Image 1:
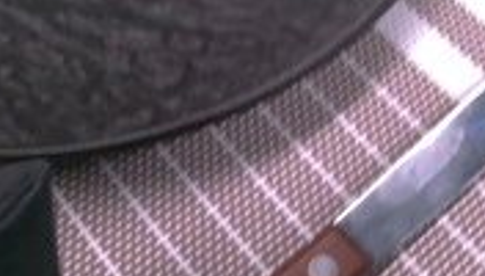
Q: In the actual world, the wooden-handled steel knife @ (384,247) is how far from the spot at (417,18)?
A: The estimated distance from the spot at (417,18) to the wooden-handled steel knife @ (384,247) is 6.3 cm.
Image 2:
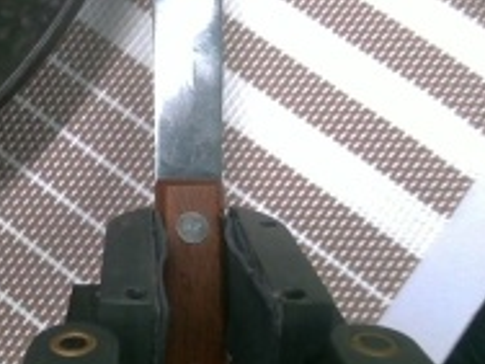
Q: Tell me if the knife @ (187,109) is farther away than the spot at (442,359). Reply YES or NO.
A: NO
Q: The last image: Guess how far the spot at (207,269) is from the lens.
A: The camera is separated from the spot at (207,269) by 9.2 cm.
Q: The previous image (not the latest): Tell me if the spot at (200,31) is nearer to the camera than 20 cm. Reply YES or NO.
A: YES
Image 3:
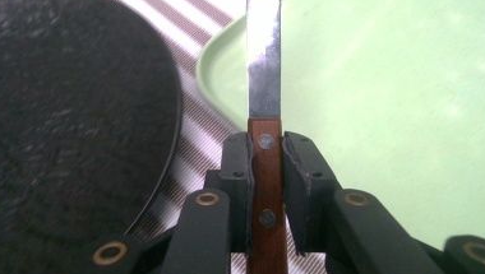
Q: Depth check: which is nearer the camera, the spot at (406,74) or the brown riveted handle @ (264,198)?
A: Looking at the spot at (406,74) and the brown riveted handle @ (264,198), what sits nearer the lens is the brown riveted handle @ (264,198).
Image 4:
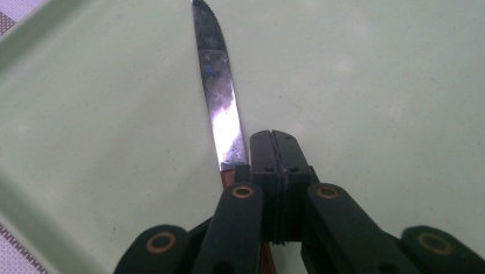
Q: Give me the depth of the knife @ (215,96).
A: The photo places the knife @ (215,96) at a depth of 12.8 cm.
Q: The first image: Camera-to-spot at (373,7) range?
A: The spot at (373,7) sits 13.3 cm from the camera.
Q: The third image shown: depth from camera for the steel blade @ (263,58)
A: Along the camera's viewing axis, the steel blade @ (263,58) is 9.9 cm out.
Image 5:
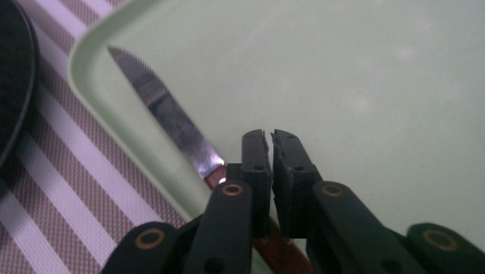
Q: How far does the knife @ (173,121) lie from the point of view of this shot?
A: The camera is separated from the knife @ (173,121) by 13.5 cm.
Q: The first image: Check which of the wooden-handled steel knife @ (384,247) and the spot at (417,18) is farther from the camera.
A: Of the pair the wooden-handled steel knife @ (384,247) and the spot at (417,18), the one farther out is the spot at (417,18).
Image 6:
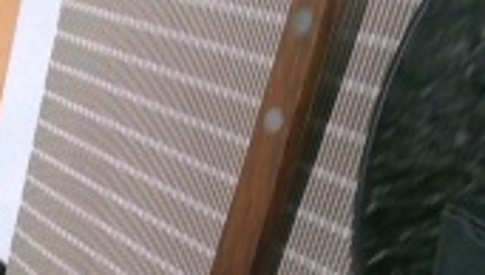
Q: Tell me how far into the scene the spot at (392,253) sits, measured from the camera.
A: Seen from the camera, the spot at (392,253) lies at a depth of 14.4 cm.
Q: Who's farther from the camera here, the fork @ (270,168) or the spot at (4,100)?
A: Of the fork @ (270,168) and the spot at (4,100), the more remote from the camera is the spot at (4,100).
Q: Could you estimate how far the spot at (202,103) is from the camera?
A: The distance between the lens and the spot at (202,103) is 20.7 cm.
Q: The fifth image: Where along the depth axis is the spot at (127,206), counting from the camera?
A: The spot at (127,206) is at a depth of 12.5 cm.
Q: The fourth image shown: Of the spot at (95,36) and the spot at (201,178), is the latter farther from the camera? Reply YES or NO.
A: NO
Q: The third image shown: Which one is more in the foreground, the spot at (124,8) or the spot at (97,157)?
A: Out of the spot at (124,8) and the spot at (97,157), closest to the camera is the spot at (97,157).
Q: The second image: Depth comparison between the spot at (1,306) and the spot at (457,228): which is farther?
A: Looking at the spot at (1,306) and the spot at (457,228), the one further back is the spot at (457,228).
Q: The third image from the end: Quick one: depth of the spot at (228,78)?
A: From the lens, the spot at (228,78) is about 13.1 cm away.
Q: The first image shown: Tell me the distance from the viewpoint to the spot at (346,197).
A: The depth of the spot at (346,197) is 13.9 cm.
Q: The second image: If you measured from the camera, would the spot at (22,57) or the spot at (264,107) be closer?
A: Between the spot at (22,57) and the spot at (264,107), the lens is nearest to the spot at (22,57).
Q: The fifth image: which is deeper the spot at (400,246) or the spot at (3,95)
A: Of the spot at (400,246) and the spot at (3,95), the one with the larger depth is the spot at (3,95).
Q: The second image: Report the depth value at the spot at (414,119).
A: The scene depth at the spot at (414,119) is 14.3 cm.
